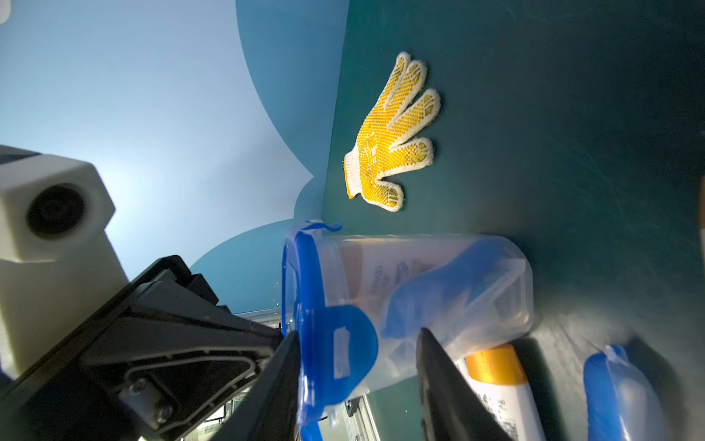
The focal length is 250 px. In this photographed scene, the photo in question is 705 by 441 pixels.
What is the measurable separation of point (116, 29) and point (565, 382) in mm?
686

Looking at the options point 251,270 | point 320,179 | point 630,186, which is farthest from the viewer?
point 251,270

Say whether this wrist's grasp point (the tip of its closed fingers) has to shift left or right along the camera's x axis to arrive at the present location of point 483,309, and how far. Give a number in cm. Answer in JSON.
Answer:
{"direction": "right", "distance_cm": 7.1}

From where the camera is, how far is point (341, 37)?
0.509 meters

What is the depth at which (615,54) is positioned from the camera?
12.2cm

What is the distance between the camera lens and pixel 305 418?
3.64 inches

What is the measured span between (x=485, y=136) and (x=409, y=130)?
97 mm

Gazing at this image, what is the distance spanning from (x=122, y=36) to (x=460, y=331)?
2.044ft

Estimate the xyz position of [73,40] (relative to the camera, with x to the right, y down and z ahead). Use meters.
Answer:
(-0.454, -0.250, 0.400)

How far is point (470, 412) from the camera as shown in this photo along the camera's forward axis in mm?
60

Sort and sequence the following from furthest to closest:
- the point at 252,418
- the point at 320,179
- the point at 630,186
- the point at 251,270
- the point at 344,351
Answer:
1. the point at 251,270
2. the point at 320,179
3. the point at 630,186
4. the point at 344,351
5. the point at 252,418

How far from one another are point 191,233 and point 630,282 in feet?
2.369

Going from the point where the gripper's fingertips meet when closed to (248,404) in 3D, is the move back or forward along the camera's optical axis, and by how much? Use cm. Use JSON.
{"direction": "back", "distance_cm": 3.2}

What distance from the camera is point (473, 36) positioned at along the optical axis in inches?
7.89

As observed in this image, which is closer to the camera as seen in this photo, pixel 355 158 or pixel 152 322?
pixel 152 322

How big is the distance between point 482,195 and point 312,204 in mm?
516

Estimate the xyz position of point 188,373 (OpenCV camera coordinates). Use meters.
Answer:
(-0.082, 0.077, 0.123)

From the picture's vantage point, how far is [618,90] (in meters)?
0.121

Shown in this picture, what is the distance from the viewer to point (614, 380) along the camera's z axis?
0.110 m

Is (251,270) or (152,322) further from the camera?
(251,270)

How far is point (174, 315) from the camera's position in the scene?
118 millimetres

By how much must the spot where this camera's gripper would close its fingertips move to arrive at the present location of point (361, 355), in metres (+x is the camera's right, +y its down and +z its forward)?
(0.003, 0.005, 0.004)

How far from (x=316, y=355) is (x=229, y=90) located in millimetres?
540

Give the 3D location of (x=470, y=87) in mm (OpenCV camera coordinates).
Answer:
(97, -91, 203)

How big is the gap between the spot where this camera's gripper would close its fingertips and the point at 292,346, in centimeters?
2.5

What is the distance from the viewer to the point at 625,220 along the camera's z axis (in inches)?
4.66

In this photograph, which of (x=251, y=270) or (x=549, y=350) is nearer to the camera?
(x=549, y=350)
